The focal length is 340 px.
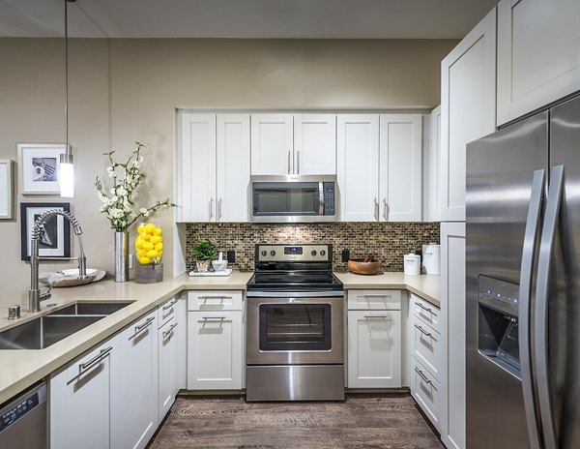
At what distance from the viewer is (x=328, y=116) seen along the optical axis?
2832 millimetres

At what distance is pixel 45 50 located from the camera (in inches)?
109

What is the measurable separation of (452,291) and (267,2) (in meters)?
2.22

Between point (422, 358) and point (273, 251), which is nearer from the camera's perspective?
point (422, 358)

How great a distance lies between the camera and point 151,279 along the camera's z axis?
8.43ft

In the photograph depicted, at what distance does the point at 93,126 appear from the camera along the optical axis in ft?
9.13

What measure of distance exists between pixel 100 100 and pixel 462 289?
117 inches

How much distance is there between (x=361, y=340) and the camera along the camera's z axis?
8.42 feet

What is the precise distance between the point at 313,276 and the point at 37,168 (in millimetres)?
2419

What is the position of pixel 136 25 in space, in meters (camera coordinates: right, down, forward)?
(-1.18, -1.53, 2.62)

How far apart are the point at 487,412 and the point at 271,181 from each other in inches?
80.9

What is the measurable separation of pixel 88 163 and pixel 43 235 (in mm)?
698

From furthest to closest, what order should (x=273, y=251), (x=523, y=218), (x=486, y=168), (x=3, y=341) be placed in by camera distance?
(x=273, y=251) > (x=3, y=341) > (x=486, y=168) > (x=523, y=218)

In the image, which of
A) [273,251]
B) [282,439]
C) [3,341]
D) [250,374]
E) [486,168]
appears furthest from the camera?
[273,251]

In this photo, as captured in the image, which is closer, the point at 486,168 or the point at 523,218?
the point at 523,218

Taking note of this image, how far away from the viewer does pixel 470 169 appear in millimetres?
1366

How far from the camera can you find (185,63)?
282 centimetres

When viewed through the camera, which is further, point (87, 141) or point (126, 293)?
point (87, 141)

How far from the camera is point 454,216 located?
174 cm

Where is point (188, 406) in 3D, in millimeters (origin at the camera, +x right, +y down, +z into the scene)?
(-737, 1330, 2480)

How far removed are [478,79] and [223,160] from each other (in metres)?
1.91

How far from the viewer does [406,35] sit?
2.77 metres

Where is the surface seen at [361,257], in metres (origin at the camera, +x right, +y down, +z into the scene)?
(0.65, 0.31, 3.12)
